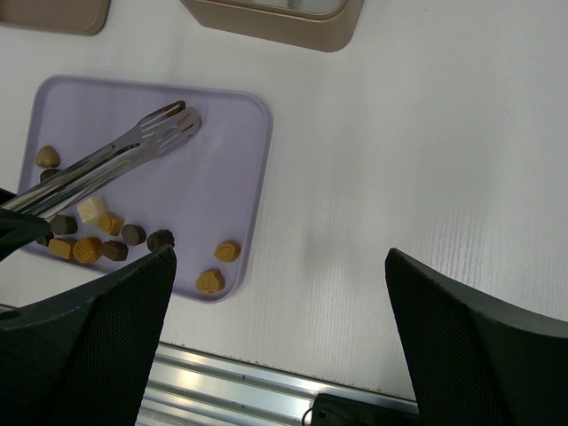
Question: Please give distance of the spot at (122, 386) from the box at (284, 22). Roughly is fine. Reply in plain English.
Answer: About 0.31 meters apart.

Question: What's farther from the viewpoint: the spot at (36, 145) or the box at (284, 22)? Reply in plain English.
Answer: The farther one is the spot at (36, 145).

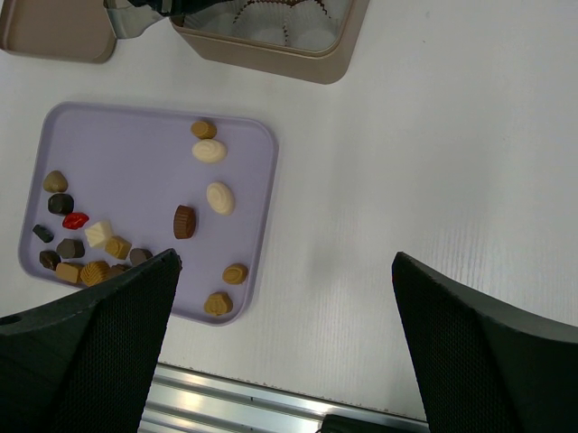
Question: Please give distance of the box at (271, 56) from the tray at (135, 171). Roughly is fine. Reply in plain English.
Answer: About 0.20 meters apart.

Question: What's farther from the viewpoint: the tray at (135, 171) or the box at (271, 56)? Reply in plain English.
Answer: The farther one is the tray.

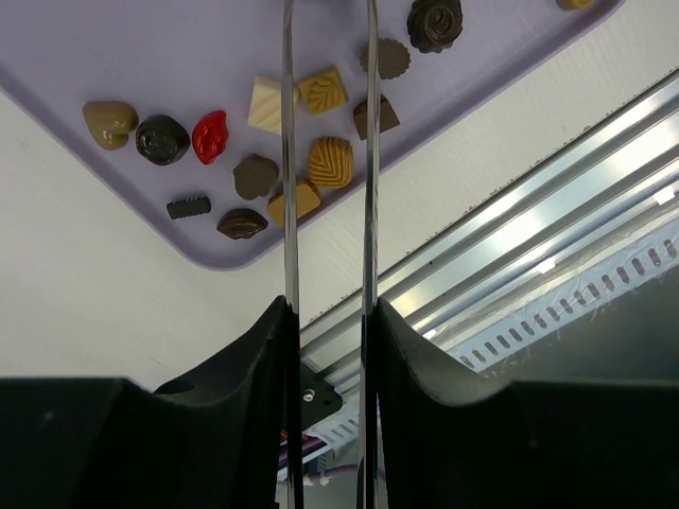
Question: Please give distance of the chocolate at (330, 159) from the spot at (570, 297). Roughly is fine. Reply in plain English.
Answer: About 0.21 meters apart.

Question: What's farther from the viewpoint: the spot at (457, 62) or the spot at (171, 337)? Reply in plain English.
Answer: The farther one is the spot at (171, 337).

